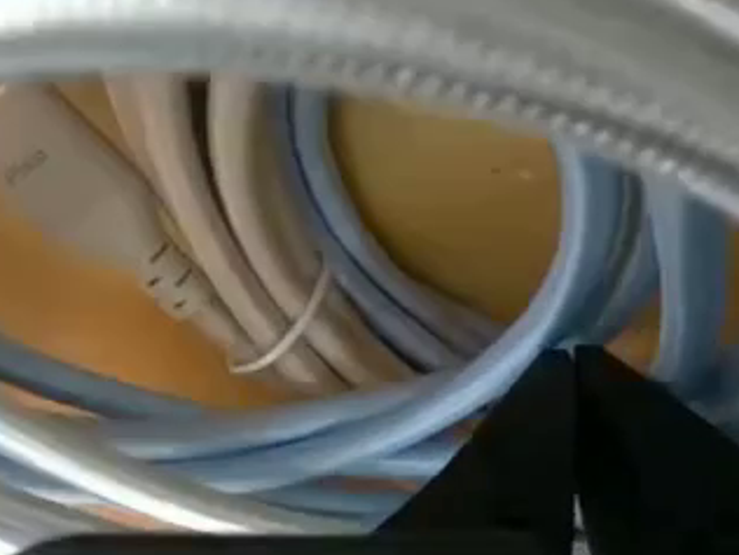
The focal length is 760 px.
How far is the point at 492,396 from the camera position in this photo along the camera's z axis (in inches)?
4.35

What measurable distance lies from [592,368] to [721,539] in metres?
0.039

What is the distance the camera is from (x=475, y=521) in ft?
0.197

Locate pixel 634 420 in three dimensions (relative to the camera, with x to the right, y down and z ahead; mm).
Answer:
(28, 15, 76)

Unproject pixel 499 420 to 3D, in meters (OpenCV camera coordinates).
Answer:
(0.014, 0.015, 0.078)

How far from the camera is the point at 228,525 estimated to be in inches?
5.02

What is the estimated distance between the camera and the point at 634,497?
6.9 cm

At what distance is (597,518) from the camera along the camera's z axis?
0.085m

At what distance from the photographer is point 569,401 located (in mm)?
83

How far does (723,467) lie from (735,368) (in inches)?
1.57

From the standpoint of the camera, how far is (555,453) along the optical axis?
70mm

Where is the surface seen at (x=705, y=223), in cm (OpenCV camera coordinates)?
(4.2, -0.7, 8.9)

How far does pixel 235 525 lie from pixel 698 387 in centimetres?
7.6

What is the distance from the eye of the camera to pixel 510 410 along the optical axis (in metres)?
0.081

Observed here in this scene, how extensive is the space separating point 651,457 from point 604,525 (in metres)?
0.018

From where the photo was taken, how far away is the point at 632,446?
71 mm
